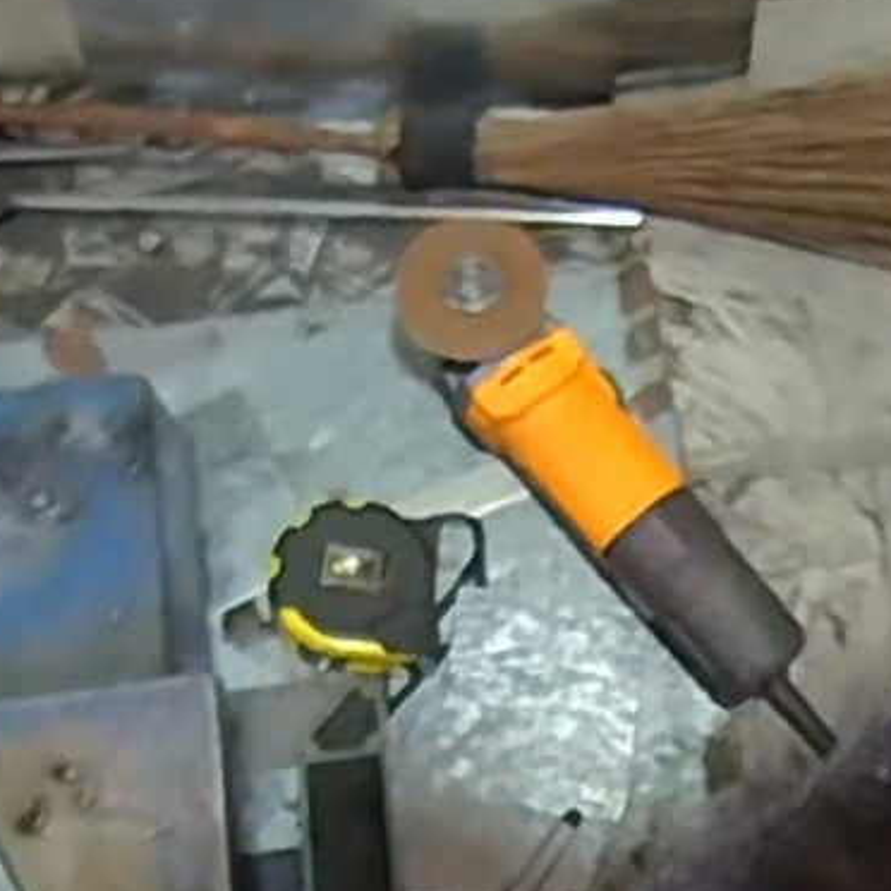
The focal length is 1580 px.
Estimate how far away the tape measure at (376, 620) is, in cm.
79.9
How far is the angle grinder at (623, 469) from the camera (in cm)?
80.9
